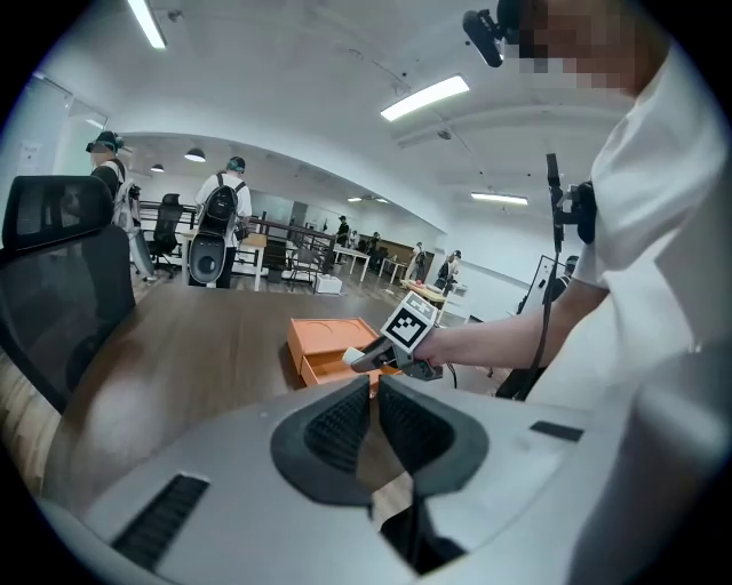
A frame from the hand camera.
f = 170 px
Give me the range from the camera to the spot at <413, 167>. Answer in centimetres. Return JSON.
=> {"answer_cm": 364.2}
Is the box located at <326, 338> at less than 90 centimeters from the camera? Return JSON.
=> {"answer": true}
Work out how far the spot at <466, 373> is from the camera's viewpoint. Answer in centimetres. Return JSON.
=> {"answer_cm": 60.7}
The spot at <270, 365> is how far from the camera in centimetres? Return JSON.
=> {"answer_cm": 38.8}
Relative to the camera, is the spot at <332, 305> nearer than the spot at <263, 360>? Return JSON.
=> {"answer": false}
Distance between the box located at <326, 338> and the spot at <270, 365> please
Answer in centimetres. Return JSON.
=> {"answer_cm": 16.4}
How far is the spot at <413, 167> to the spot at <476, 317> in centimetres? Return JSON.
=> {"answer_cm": 425.4}
